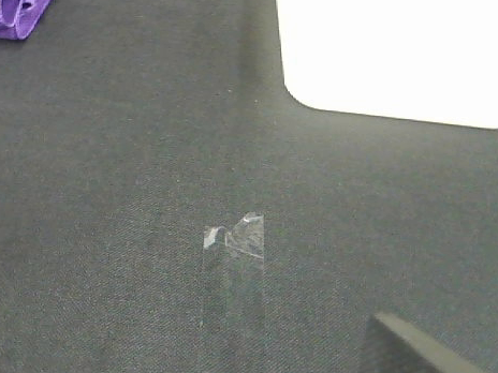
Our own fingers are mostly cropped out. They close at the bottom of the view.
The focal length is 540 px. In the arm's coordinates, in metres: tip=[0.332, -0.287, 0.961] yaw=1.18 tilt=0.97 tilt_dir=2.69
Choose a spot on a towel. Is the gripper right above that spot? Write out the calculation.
Towel: at (3, 9)
Spot straight below the gripper: below the image
Gap right in the image ~ -0.129 m
Gap up in the image ~ 0.383 m
Image right, in the arm's axes = (cos(yaw), sin(yaw)) = (cos(1.18), sin(1.18)) = (0.381, 0.925)
Image up, in the arm's axes = (-sin(yaw), cos(yaw)) = (-0.925, 0.381)
Move = gap right * image right + gap up * image up = -0.129 * (0.381, 0.925) + 0.383 * (-0.925, 0.381) = (-0.403, 0.027) m
Goal = tip + move = (0.332, -0.287) + (-0.403, 0.027) = (-0.071, -0.260) m
Length of the move = sqrt((-0.403)**2 + 0.027**2) = 0.404 m
Lined up (within 0.02 m)? 0.404 >= 0.02, so no
